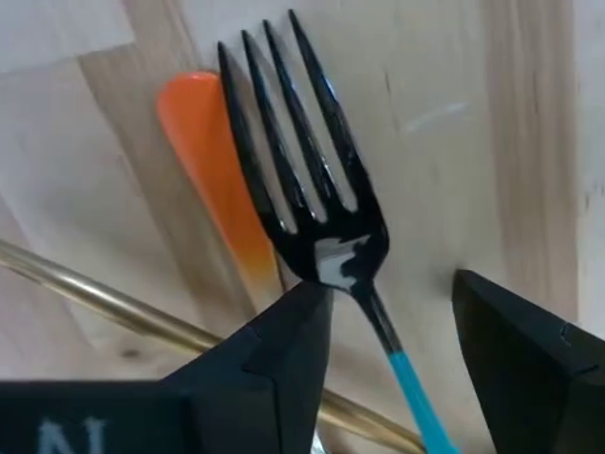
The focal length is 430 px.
wrist-cam end effector alignment to the coral handle at (219, 171) = 4.1 centimetres left; 3.3 centimetres up
jaw tip to the teal-handled fork at (364, 239) distance = 2.3 centimetres
the gold fork at (90, 295) left-right offset from the fingertips = 7.8 centimetres left
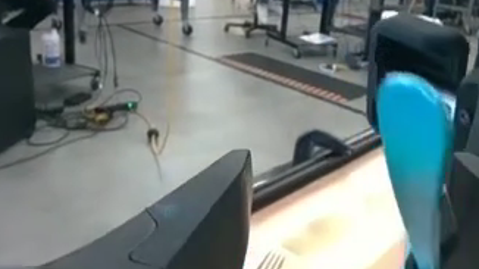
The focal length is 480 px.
wrist-cam end effector alignment to the handle at (412, 158) = 1.3 centimetres right; 0.5 centimetres up
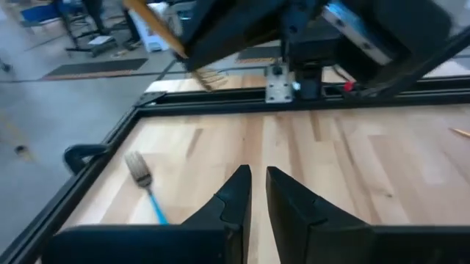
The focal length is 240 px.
wrist-cam end effector alignment to the teal-handled fork at (147, 193) = 14.4 centimetres left; 14.9 centimetres down
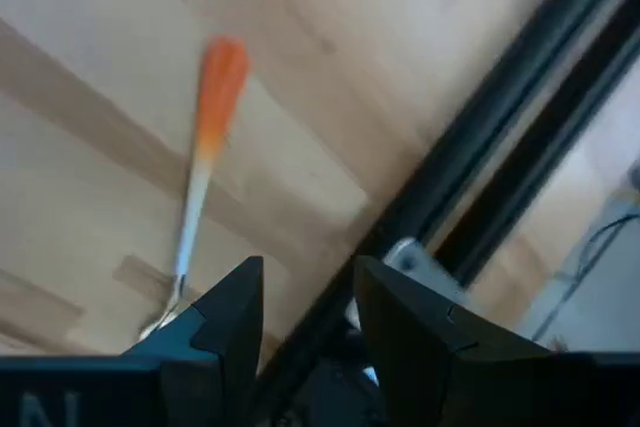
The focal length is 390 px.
wrist-cam end effector alignment to the coral-handled fork at (205, 140) = 4.2 centimetres left; 2.6 centimetres up
